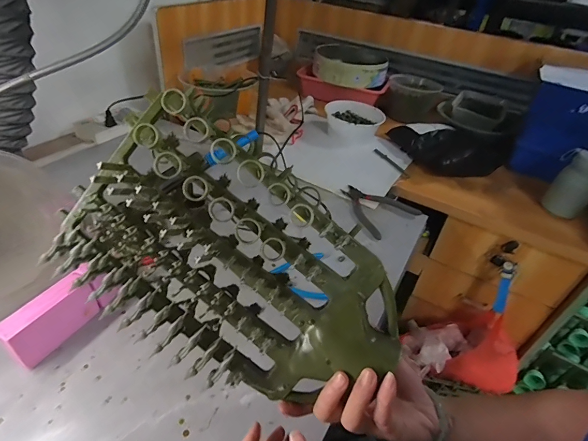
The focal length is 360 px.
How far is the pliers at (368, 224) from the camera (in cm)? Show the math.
Opposite edges: (348, 186), (419, 215)
Actual size across the view ≈ 17.0 cm
Size in the image = √((419 − 348)² + (215 − 186)²) = 77 px
Distance = focal length × actual size / size in the image = 360 × 17.0 / 77 = 79.5 cm
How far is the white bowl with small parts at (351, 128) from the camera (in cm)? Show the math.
Opposite edges: (326, 119), (385, 119)
Actual size across the view ≈ 16.6 cm
Size in the image = 385 − 326 = 59 px
Distance = focal length × actual size / size in the image = 360 × 16.6 / 59 = 101.3 cm
